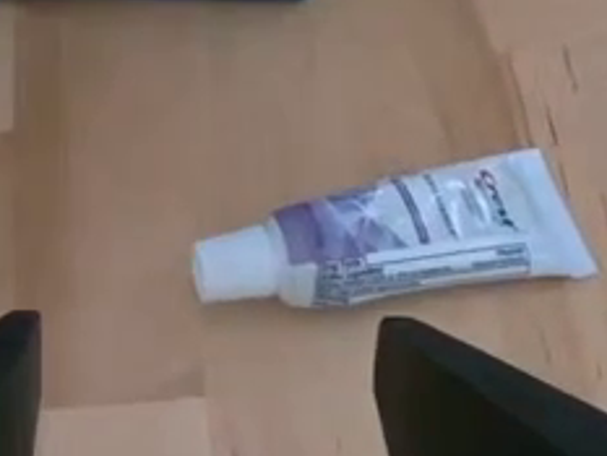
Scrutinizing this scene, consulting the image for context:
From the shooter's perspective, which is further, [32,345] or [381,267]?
[381,267]

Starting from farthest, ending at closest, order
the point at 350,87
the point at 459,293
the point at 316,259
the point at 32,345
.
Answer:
the point at 350,87 → the point at 459,293 → the point at 316,259 → the point at 32,345

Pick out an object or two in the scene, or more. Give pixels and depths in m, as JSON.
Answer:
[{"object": "small toothpaste tube", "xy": [402, 235], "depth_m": 0.210}]

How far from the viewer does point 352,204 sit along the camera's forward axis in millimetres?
210

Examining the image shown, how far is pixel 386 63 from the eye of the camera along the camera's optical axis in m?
0.250

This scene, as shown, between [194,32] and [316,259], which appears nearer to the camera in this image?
[316,259]

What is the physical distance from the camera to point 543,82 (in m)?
0.254

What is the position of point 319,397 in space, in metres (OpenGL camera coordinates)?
(0.003, -0.041, -0.209)

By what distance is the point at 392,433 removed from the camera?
0.104 m

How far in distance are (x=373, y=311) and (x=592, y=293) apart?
0.055 metres

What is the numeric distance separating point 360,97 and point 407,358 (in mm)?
155

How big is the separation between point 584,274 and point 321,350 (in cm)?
7.0

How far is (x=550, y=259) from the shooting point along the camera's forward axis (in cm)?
22.6

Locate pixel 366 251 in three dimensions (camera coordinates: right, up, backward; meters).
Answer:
(0.014, -0.005, -0.205)

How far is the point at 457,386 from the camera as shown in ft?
0.285

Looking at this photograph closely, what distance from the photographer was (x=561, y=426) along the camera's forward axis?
78 millimetres

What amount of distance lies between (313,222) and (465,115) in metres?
0.066

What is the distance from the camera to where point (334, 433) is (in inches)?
8.10
